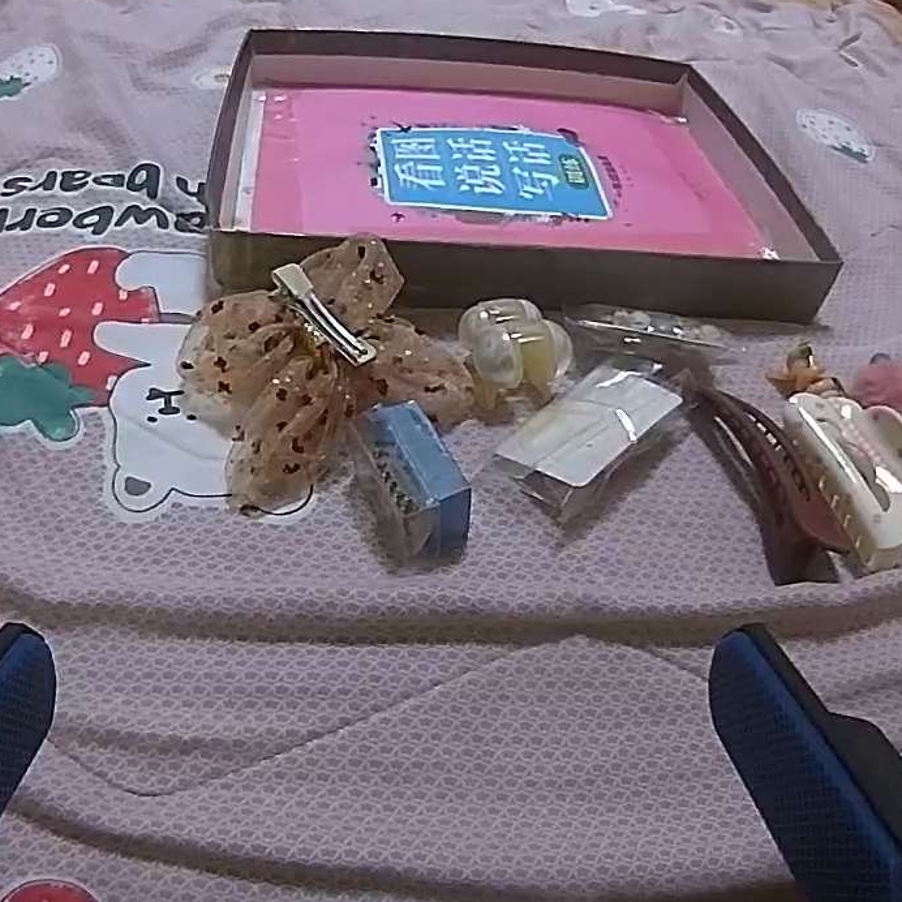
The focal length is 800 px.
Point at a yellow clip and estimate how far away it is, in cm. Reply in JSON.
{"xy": [516, 352], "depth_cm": 29.1}
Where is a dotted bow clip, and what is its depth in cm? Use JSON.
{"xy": [308, 369], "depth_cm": 27.6}
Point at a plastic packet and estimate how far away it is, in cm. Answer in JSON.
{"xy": [591, 434], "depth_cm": 28.0}
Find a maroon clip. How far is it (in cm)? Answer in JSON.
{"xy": [751, 460], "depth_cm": 28.3}
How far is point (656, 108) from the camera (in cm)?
50.5
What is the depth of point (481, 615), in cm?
24.0
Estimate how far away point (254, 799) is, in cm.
20.3
